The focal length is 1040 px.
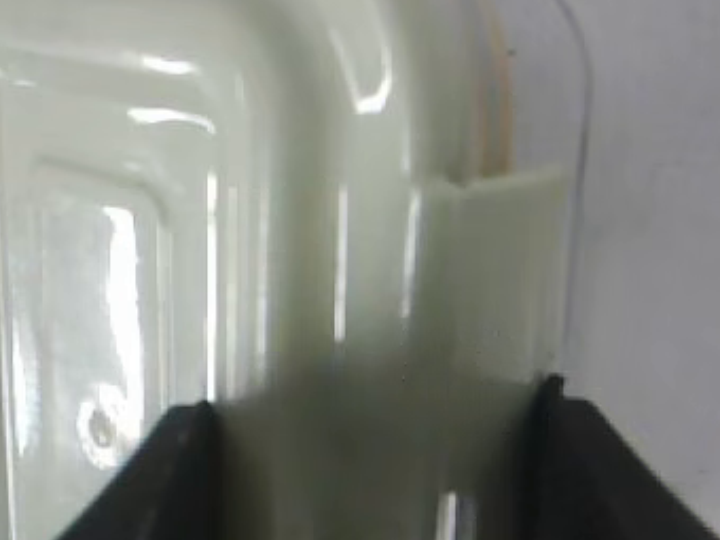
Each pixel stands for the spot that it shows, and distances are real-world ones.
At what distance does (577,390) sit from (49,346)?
0.081 meters

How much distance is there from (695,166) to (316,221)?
0.230 feet

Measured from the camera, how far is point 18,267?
0.137 metres

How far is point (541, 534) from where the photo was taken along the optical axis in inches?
4.26

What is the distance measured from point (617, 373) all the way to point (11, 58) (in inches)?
3.84

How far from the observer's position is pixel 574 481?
9.6cm

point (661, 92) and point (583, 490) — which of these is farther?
point (661, 92)

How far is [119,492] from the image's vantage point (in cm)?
9.4

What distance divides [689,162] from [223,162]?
0.074m

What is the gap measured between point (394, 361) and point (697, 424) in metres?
0.072

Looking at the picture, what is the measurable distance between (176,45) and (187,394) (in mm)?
38

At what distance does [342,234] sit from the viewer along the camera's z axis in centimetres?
9.8

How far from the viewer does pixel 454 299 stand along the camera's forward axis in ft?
0.315

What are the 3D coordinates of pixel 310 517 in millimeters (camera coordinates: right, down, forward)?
(-5, 25, 106)

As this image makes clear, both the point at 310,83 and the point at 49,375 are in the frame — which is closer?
the point at 310,83

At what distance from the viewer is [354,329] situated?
9.9cm

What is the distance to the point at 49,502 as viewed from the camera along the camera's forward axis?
0.145 metres

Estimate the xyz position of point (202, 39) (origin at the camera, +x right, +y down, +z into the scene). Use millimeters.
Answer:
(-15, -22, 100)

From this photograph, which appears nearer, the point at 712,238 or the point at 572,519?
the point at 572,519

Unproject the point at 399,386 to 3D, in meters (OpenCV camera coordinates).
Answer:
(0.004, 0.011, 0.098)

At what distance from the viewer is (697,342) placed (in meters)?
0.149
